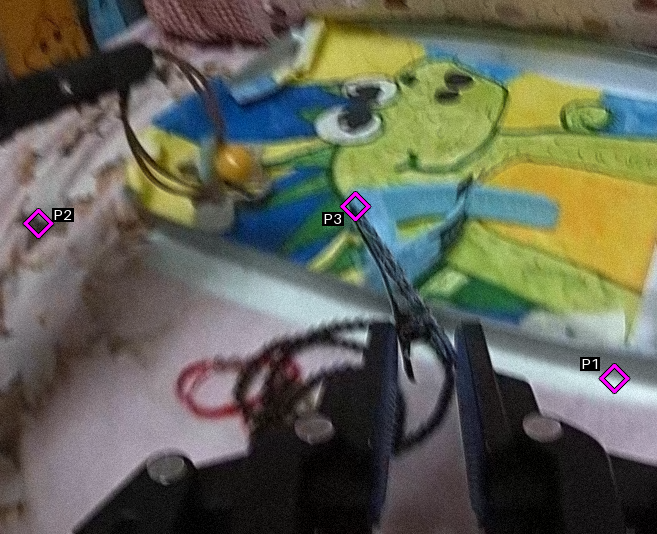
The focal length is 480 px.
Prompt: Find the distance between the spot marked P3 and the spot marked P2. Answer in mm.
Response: Roughly 289 mm in a straight line.

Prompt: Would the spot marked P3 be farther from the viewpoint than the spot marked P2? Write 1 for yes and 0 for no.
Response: 0

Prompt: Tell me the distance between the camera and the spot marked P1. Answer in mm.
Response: Roughly 182 mm.

